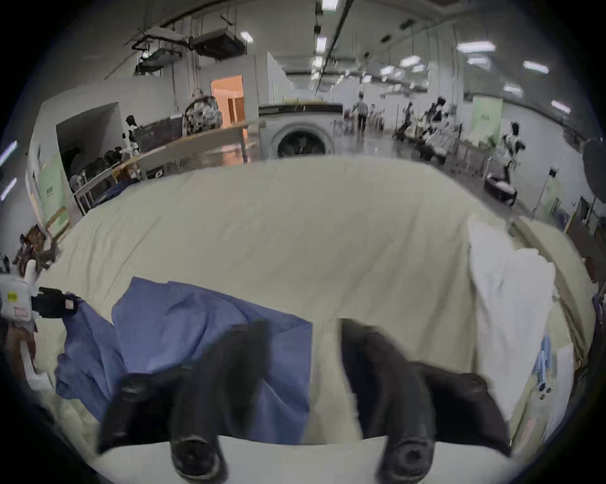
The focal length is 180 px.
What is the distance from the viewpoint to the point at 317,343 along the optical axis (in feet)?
0.583

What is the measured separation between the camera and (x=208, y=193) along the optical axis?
1.563 ft

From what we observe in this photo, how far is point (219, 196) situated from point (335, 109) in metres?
1.022

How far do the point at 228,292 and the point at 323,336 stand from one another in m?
0.140

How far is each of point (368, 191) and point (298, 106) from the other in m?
0.949

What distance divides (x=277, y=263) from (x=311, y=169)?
41.8cm

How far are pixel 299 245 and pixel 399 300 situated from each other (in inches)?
6.87

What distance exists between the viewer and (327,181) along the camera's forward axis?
48.9cm

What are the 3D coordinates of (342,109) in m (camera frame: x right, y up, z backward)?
(0.269, 0.892, -0.977)

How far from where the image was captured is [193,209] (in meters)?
0.413

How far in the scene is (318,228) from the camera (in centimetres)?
32.4

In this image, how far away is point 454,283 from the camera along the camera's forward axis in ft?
0.687

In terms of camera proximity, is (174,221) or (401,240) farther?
(174,221)

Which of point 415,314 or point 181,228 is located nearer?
point 415,314

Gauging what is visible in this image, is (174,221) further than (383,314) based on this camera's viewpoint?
Yes

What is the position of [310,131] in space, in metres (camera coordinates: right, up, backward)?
(0.051, 0.762, -1.081)

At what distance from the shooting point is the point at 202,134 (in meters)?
0.776

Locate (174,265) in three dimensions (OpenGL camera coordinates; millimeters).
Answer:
(-231, -42, -268)

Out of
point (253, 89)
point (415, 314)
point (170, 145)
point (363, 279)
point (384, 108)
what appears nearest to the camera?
point (415, 314)

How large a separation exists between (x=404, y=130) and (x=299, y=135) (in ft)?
19.203

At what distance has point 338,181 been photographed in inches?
19.27

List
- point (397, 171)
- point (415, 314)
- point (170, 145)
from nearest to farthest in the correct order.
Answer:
point (415, 314)
point (397, 171)
point (170, 145)

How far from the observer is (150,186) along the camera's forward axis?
650 millimetres
